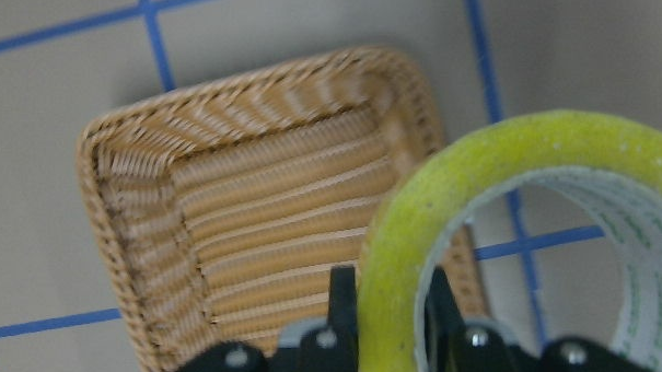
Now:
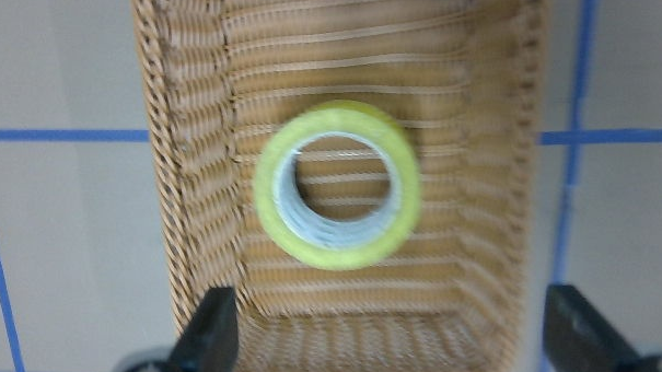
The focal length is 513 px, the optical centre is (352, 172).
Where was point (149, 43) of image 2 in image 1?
[109, 244]
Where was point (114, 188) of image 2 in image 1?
[112, 363]
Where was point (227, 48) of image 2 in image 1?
[185, 223]
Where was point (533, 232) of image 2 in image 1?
hidden
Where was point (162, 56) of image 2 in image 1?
[123, 252]
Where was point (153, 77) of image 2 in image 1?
[118, 272]
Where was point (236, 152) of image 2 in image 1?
[212, 314]
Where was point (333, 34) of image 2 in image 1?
[275, 195]
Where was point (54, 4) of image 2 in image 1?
[34, 212]
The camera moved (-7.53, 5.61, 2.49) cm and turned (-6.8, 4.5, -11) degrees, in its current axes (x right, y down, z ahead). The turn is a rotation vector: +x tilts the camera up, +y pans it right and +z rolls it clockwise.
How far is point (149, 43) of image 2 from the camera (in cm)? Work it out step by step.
Match in image 1: (109, 244)
Lens distortion: small
Without the rotation = (109, 244) rotated by (6.8, -4.5, 11) degrees = (55, 131)
Parallax in x = 55 - 149 = -94 px
Pixels from centre = 55 - 352 = -297 px
Depth = (focal length × move right - pixels from centre × move ahead) / parallax = (513 × (-7.53) - (-297) × 2.49) / (-94) = (-3862.89 - (-739.53)) / (-94) = -3123.36 / (-94) = 33.2 cm
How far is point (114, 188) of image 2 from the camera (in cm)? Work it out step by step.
Match in image 1: (112, 363)
Lens distortion: small
Without the rotation = (112, 363) rotated by (6.8, -4.5, 11) degrees = (42, 250)
Parallax in x = 42 - 114 = -72 px
Pixels from centre = 42 - 352 = -310 px
Depth = (focal length × move right - pixels from centre × move ahead) / parallax = (513 × (-7.53) - (-310) × 2.49) / (-72) = (-3862.89 - (-771.9)) / (-72) = -3090.99 / (-72) = 42.9 cm
